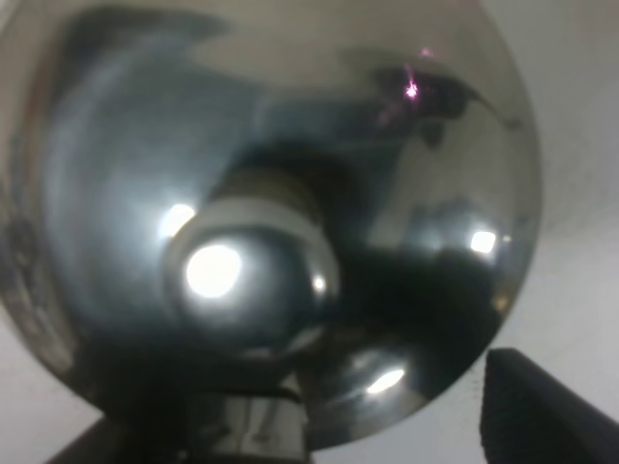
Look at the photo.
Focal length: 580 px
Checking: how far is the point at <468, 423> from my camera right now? 18.4 cm
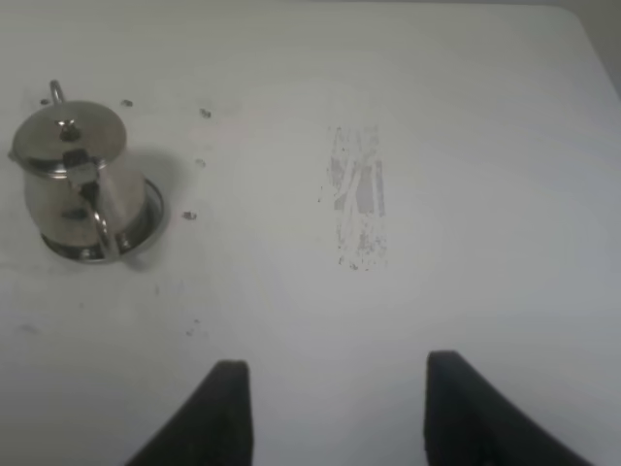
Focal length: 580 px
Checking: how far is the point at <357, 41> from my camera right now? 65.4 cm
